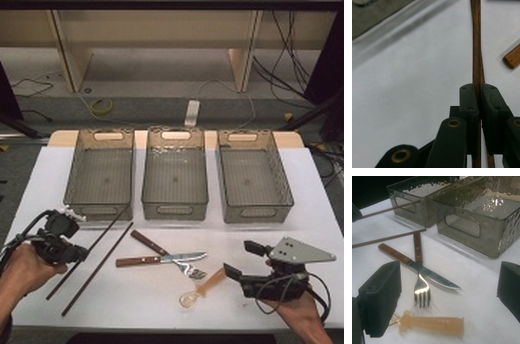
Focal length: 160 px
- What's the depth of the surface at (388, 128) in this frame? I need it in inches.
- ~6.6 inches
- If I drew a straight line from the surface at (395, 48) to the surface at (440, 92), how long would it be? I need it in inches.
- ~2.5 inches
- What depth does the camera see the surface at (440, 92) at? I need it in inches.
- ~6.6 inches
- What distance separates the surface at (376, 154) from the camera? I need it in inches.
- ~6.6 inches
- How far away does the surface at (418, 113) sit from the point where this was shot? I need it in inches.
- ~6.6 inches
